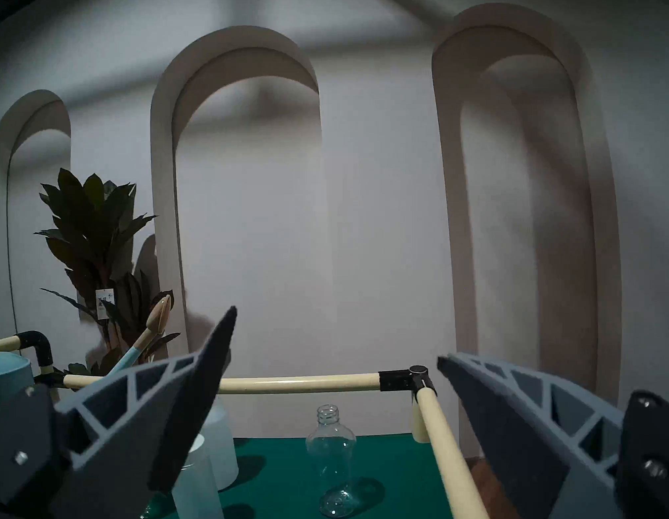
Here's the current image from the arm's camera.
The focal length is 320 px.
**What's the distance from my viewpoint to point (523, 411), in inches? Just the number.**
2.8

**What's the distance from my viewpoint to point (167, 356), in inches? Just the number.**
56.3

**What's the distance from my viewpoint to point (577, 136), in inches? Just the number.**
57.1

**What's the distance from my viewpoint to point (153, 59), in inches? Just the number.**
55.4

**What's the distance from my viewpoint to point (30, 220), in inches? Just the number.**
65.9

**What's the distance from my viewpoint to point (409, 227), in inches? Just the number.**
52.8

